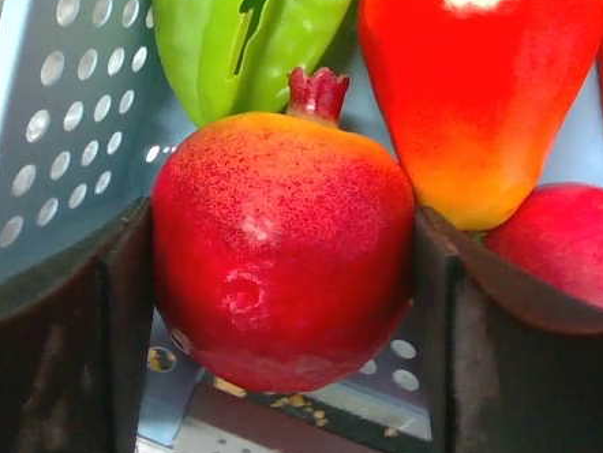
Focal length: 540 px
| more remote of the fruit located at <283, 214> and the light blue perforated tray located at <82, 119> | The light blue perforated tray. |
